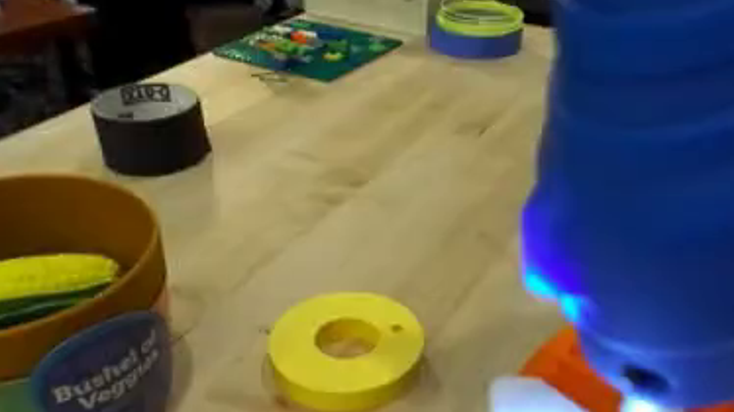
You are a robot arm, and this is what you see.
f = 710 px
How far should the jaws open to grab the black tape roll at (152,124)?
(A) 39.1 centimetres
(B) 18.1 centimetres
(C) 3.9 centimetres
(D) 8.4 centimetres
D
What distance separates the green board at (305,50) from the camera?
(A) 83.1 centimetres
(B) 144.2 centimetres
A
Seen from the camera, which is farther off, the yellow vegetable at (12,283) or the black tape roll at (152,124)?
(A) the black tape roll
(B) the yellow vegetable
A
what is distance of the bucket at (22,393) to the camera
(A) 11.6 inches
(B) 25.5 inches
A
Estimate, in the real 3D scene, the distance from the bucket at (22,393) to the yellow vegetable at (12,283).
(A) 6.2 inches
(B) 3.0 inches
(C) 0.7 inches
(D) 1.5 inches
B
